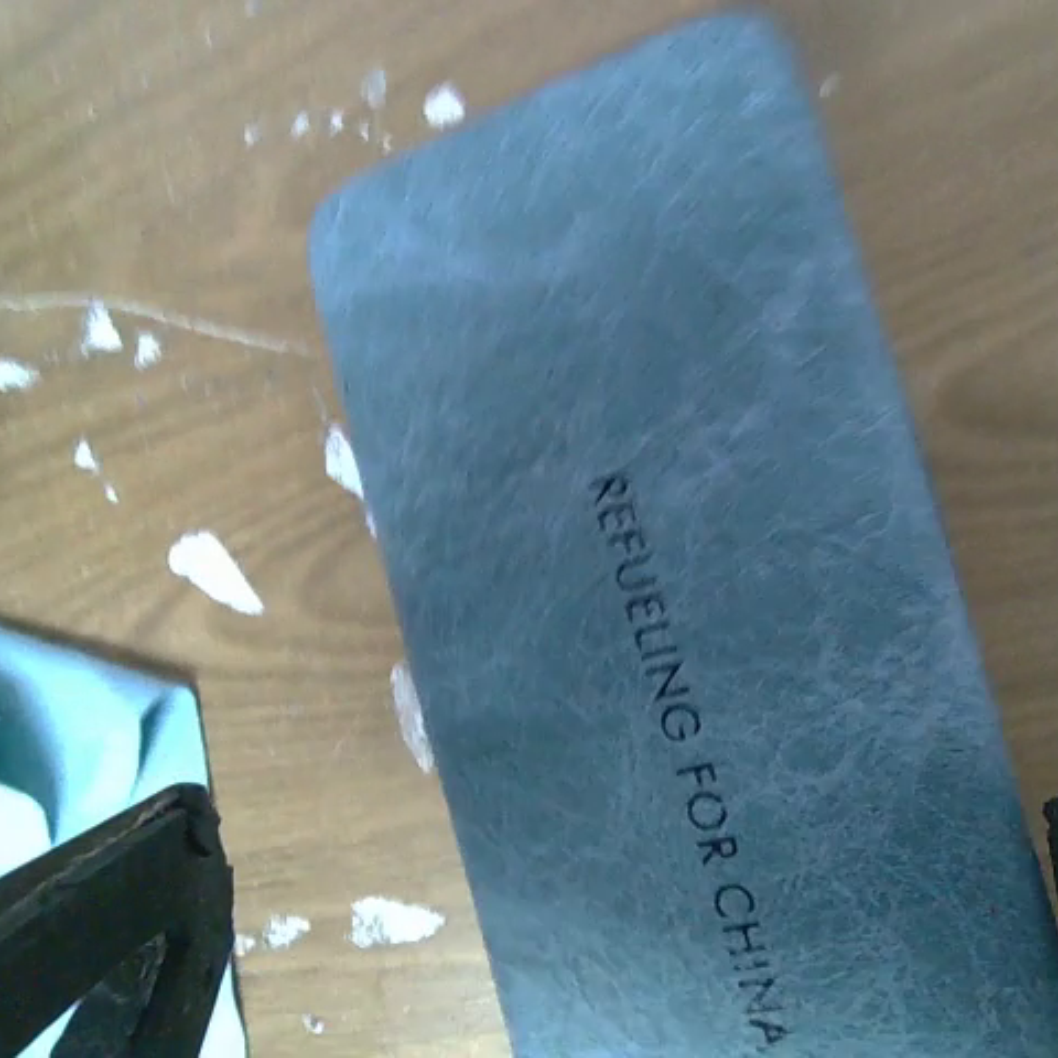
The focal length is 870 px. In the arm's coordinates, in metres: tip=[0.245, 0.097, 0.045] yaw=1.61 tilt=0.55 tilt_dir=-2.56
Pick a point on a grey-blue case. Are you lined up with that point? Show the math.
Grey-blue case: pixel (713, 721)
Going straight down, the gripper lands at: (642, 827)
Error right in the picture: about 0.008 m
Error up in the picture: about 0.012 m
Picture right, in the arm's axes = (cos(yaw), sin(yaw)) = (cos(1.61), sin(1.61)) = (-0.039, 0.999)
Picture up, in the arm's axes = (-sin(yaw), cos(yaw)) = (-0.999, -0.039)
Move = error right * picture right + error up * picture up = 0.008 * (-0.039, 0.999) + 0.012 * (-0.999, -0.039) = (-0.012, 0.008) m
New position = tip + move = (0.245, 0.097) + (-0.012, 0.008) = (0.233, 0.105) m
Distance to move = sqrt((-0.012)^2 + 0.008^2) = 0.014 m
Lined up (within 0.02 m)? 0.014 < 0.02, so yes
